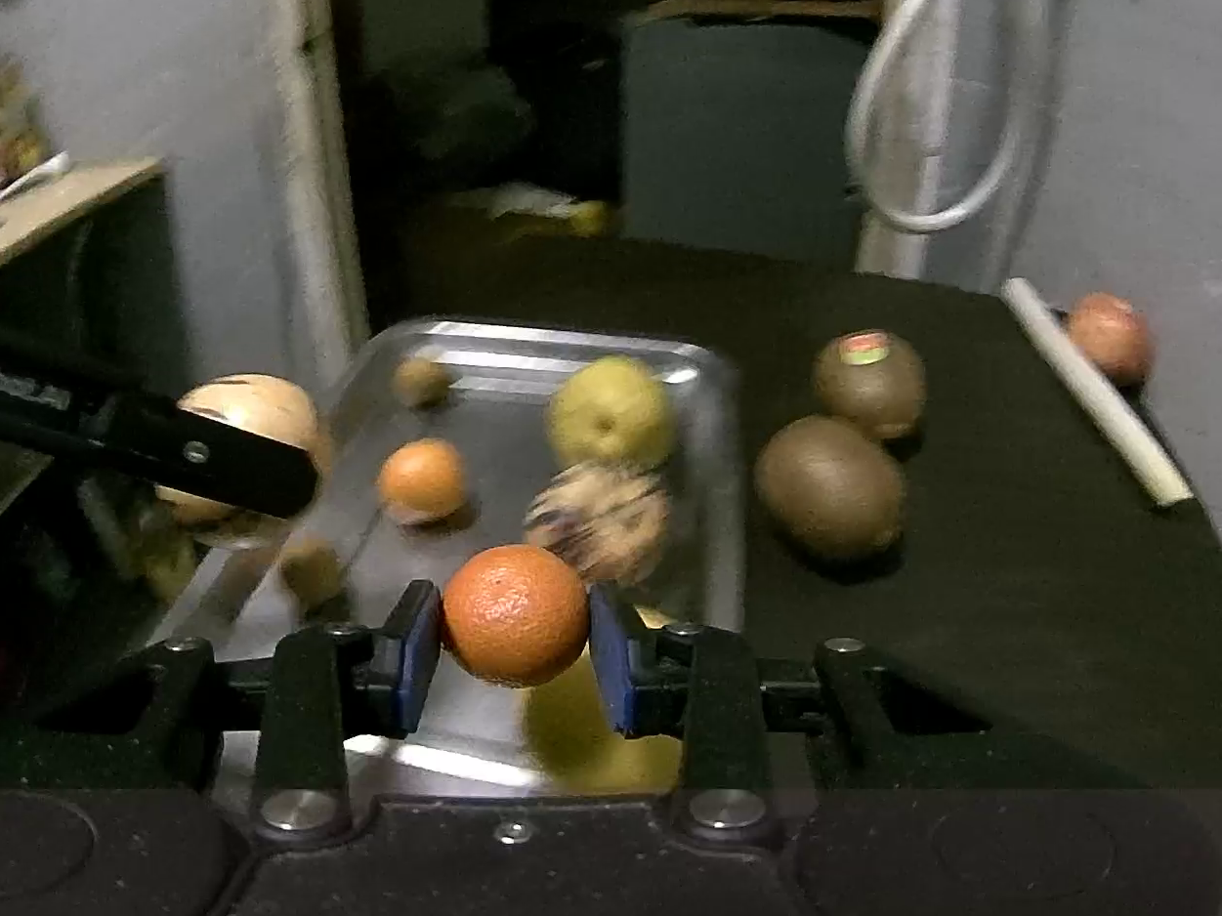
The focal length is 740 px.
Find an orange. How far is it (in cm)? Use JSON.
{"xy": [518, 612], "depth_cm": 14.0}
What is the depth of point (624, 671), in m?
0.11
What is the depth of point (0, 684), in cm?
89.0
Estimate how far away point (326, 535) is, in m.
0.32
